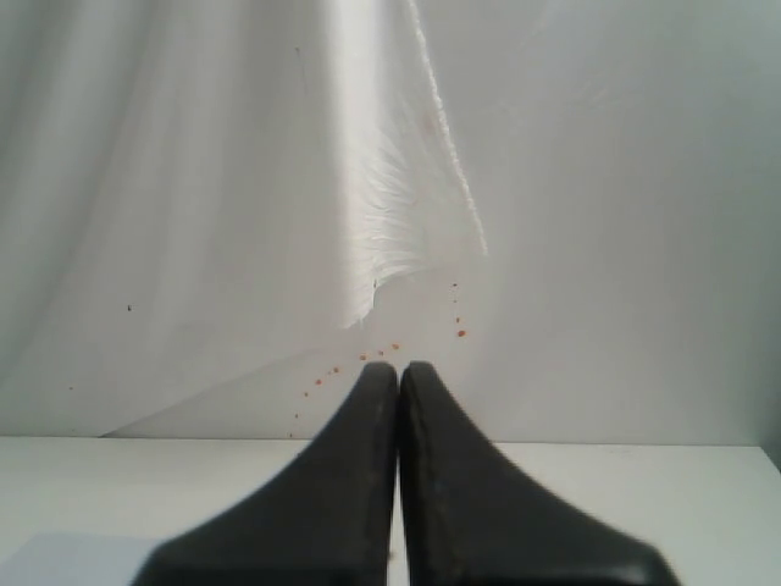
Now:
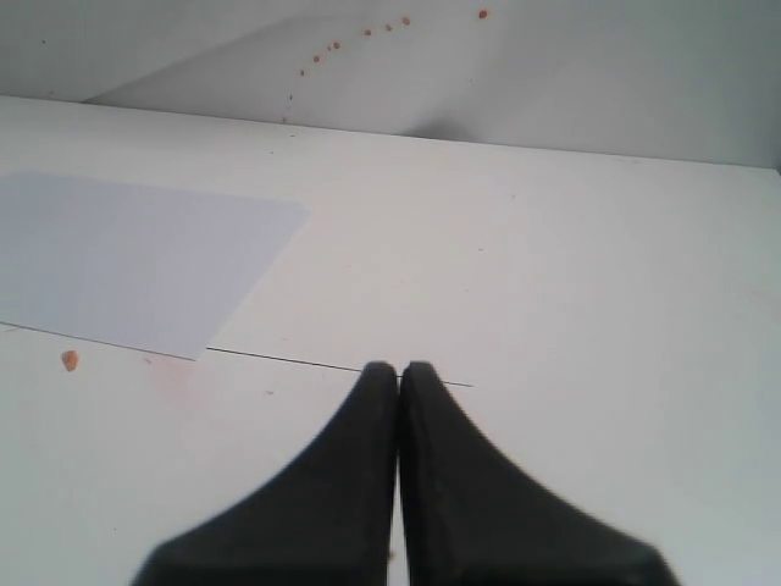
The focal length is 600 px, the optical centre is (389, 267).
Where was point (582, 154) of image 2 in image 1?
[577, 446]
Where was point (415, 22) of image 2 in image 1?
[404, 346]
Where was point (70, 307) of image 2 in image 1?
out of view
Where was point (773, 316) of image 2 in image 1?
out of view
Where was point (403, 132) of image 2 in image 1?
hidden
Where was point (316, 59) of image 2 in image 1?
[318, 382]
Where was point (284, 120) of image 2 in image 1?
[291, 436]
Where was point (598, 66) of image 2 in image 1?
[573, 369]
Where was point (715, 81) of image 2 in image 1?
[682, 374]
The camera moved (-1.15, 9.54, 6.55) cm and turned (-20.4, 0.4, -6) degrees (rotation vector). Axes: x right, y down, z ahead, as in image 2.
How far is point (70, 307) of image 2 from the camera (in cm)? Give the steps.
Match in image 1: out of view, so can't triangulate
Depth ≈ 41.9 cm
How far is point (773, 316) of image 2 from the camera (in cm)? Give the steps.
Match in image 1: out of view, so can't triangulate
Depth ≈ 42.9 cm
